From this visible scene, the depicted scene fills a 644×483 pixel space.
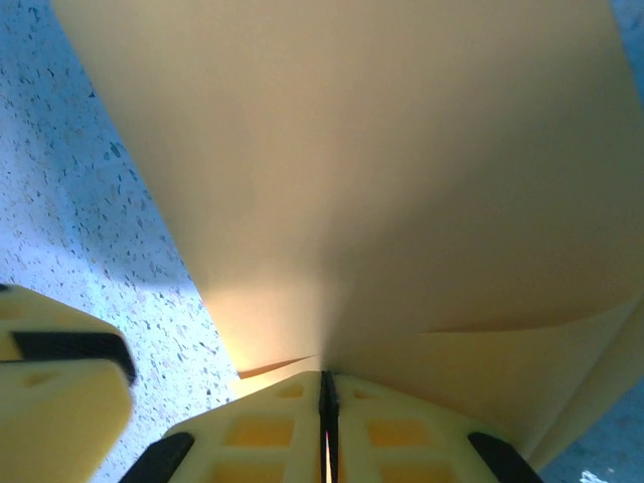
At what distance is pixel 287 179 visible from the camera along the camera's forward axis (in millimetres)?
80

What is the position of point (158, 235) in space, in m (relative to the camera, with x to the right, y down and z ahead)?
(-0.048, -0.003, 0.114)

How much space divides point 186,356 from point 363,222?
8.7 centimetres

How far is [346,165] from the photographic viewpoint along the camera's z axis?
7.1 centimetres

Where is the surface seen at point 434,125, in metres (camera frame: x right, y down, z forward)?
(0.017, -0.018, 0.060)

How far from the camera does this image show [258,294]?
0.318 ft

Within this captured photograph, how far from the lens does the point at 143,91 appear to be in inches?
3.77

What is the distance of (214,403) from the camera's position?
129 mm

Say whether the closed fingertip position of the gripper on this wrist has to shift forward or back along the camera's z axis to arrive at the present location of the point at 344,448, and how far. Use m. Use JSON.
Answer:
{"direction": "back", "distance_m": 0.034}

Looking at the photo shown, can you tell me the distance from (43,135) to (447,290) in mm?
143

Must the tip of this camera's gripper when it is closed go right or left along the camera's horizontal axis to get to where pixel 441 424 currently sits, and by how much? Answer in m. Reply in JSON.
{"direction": "right", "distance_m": 0.018}

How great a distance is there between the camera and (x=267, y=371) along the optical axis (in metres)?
0.11

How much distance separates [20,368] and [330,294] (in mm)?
60

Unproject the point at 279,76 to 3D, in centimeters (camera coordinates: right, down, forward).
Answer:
(-0.8, -3.1, 7.2)

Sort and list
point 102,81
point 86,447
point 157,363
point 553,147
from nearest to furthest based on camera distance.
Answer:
point 553,147 < point 86,447 < point 102,81 < point 157,363

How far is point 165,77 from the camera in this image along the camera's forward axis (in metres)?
0.09

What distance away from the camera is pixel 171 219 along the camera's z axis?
108mm

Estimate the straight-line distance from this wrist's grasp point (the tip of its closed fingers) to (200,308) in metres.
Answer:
0.05

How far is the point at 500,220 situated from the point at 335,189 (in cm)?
2.9

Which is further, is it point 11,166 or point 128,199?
point 11,166

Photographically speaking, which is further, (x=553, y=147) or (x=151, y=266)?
(x=151, y=266)

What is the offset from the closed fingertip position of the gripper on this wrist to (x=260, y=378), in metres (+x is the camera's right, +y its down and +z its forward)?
(-0.019, 0.002, 0.016)

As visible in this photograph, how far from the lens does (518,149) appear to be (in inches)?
2.15

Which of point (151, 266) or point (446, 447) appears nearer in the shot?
point (446, 447)

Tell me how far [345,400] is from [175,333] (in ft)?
0.25

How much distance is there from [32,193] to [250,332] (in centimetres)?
12.0

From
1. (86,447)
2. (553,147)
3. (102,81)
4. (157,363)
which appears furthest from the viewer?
(157,363)
